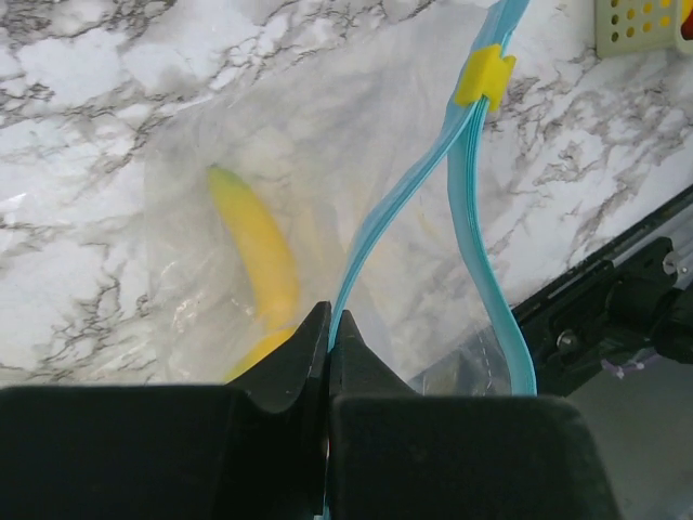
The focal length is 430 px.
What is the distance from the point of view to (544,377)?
49.3 centimetres

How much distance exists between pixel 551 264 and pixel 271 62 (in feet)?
1.156

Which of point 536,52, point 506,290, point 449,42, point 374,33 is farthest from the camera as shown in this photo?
point 506,290

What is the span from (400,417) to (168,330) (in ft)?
1.100

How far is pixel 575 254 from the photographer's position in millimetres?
475

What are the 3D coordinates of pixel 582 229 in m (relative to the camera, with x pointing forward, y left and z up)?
(0.470, -0.259, 0.040)

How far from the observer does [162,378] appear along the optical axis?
33.8 centimetres

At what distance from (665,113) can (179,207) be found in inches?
20.87

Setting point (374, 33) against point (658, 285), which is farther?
point (658, 285)

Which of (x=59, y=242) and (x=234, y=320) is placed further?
(x=234, y=320)

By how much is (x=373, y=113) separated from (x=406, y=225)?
0.336 feet

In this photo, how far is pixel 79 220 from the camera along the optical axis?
29.3 centimetres

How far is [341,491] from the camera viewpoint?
0.094ft

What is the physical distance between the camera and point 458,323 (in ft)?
1.427

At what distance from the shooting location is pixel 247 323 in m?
0.353

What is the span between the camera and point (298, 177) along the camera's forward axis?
34.2 centimetres

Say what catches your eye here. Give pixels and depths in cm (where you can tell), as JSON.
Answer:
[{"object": "zipper", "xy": [381, 228]}, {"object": "banana", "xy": [256, 247], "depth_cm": 34.2}, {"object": "yellow slider", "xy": [484, 76], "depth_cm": 10.2}]

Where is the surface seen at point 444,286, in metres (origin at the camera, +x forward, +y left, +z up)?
(0.418, -0.094, -0.021)
